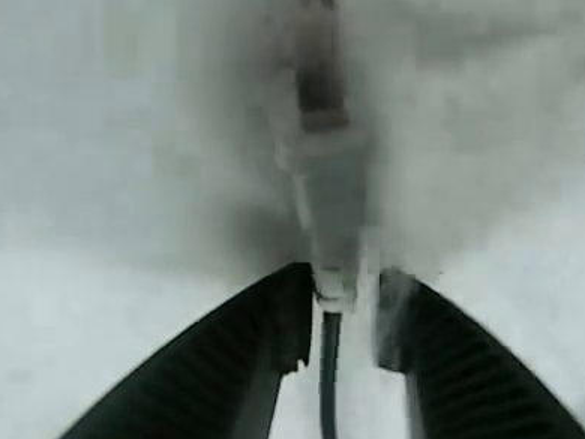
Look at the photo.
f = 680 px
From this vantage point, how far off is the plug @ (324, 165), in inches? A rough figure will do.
roughly 4in

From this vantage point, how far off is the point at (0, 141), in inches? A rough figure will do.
roughly 4in

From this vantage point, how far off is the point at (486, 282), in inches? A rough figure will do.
roughly 6in

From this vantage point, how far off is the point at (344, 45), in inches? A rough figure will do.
roughly 4in

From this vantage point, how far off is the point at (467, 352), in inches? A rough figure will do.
roughly 4in

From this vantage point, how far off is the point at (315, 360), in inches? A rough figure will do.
roughly 6in

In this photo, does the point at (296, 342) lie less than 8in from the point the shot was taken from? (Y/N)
Y

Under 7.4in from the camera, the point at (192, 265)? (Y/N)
Y

